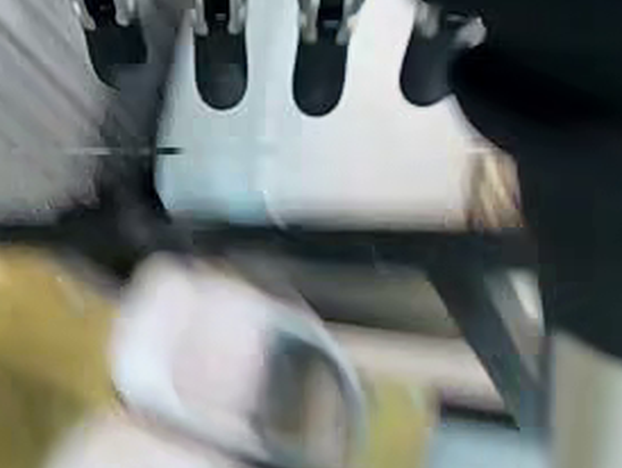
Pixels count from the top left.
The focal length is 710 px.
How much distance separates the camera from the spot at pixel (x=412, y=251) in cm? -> 30.3
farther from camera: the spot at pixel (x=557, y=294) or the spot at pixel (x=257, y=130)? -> spot at pixel (x=257, y=130)
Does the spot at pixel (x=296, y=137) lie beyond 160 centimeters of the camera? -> no
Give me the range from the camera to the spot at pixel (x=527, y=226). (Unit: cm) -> 6.7
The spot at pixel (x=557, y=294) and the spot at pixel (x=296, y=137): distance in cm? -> 62.6
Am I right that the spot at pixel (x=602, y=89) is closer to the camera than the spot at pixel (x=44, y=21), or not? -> yes
